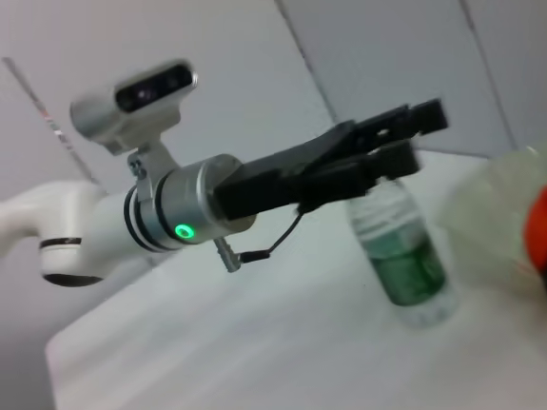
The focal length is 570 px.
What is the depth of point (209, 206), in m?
0.407
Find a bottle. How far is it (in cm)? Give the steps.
Position in the image: (385, 218)
Edges: (374, 268), (431, 241)
Size in pixels = sqrt((431 - 374)**2 + (268 - 241)**2) = 63 px
Actual size ~ 5.4 cm
Distance = focal length * actual size / size in pixels = 570 * 5.4 / 63 = 48.9 cm
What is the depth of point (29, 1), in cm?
79.3
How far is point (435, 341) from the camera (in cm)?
49.6
